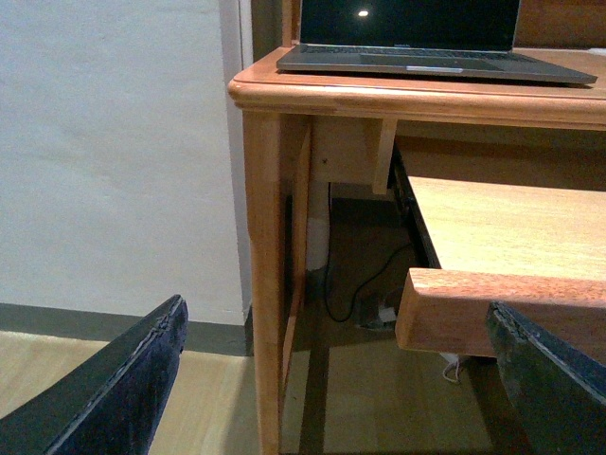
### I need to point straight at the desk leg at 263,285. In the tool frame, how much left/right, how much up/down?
2.2 inches to the left, 8.6 inches down.

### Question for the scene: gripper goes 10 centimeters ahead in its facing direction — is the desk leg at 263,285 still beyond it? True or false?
True.

